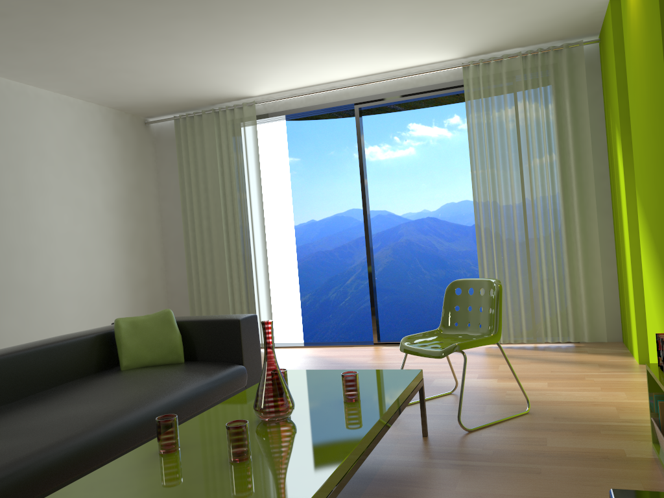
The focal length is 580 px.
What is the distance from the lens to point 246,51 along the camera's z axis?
15.1 feet

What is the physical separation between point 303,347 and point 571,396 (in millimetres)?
3068

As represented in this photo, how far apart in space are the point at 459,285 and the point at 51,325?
141 inches

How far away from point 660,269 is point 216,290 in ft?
14.2

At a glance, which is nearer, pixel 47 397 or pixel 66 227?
pixel 47 397

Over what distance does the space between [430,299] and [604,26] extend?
770 cm

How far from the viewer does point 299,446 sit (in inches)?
77.9

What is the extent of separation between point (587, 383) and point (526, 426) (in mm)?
972

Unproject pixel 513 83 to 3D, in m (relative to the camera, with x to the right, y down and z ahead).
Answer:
(1.61, -1.46, 5.10)

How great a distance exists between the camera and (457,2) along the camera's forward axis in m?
3.97

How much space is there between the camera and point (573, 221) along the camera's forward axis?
4.98 meters

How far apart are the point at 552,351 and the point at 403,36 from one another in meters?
2.86

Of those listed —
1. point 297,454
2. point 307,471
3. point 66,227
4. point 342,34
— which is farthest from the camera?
point 66,227

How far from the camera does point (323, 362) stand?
16.9 feet

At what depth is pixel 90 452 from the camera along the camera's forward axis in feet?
7.60

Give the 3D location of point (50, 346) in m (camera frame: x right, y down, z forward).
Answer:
(-1.55, 0.54, 3.17)

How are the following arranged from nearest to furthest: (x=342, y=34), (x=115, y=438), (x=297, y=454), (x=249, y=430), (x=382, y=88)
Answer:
(x=297, y=454) → (x=249, y=430) → (x=115, y=438) → (x=342, y=34) → (x=382, y=88)

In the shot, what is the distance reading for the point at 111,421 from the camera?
2.50 meters

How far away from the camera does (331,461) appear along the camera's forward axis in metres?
1.82

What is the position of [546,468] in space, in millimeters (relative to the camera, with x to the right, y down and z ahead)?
(922, 941, 2465)

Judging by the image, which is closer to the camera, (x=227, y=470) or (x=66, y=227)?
(x=227, y=470)

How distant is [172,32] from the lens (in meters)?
4.09

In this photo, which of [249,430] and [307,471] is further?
[249,430]
